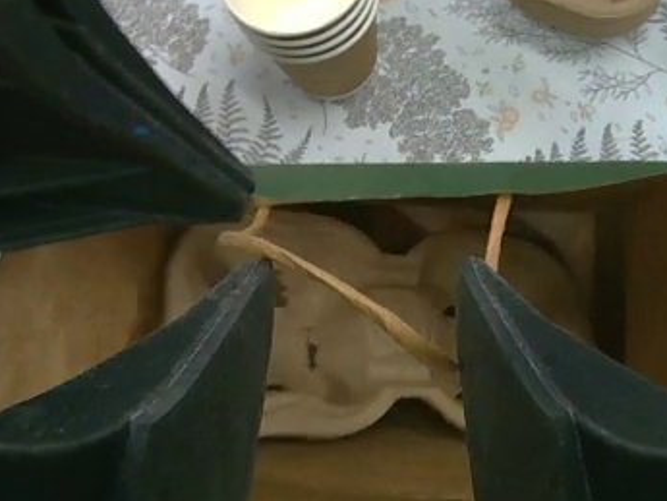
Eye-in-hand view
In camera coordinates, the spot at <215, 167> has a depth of 0.221 metres.
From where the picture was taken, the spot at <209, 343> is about 0.100 metres away.
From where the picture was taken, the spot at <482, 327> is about 0.116 metres away.
